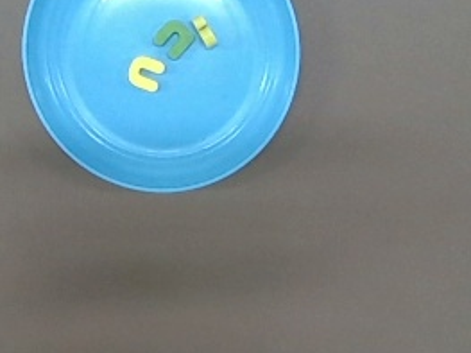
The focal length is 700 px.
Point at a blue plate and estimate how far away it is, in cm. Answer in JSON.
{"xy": [172, 117], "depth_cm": 52.4}
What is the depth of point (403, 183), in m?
0.56
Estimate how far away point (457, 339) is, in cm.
60.1
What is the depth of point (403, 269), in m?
0.58
